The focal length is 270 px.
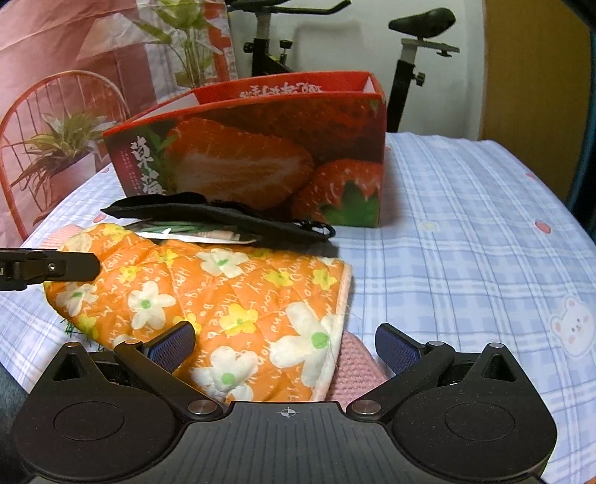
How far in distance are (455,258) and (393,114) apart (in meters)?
0.84

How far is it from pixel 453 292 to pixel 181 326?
183 millimetres

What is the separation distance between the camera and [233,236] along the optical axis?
0.678 ft

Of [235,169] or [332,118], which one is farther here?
[235,169]

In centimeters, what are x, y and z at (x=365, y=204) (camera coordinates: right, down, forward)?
(7.2, -4.9, 23.7)

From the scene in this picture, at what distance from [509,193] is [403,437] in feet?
1.22

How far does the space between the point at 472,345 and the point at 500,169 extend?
1.114 feet

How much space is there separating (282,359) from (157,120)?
0.774 ft

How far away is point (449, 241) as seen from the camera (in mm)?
220

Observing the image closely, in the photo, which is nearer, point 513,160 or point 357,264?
point 357,264

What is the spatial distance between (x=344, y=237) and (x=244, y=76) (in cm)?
114.8

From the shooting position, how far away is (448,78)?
2.702 ft

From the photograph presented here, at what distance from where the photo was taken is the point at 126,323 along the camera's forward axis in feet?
0.47

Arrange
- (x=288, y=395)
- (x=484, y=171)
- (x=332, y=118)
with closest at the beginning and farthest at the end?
(x=288, y=395), (x=332, y=118), (x=484, y=171)

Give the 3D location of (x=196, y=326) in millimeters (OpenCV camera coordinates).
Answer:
(-50, 37, 149)

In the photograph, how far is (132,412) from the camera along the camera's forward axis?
0.161ft

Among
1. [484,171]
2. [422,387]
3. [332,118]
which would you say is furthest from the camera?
[484,171]

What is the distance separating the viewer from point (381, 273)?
0.675 feet

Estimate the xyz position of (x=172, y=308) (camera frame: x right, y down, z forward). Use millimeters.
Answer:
(-66, 28, 153)

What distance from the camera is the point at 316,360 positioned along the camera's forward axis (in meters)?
0.14

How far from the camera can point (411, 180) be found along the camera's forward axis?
1.017ft

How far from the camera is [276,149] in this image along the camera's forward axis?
22.1 centimetres

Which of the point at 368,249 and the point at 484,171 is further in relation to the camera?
the point at 484,171
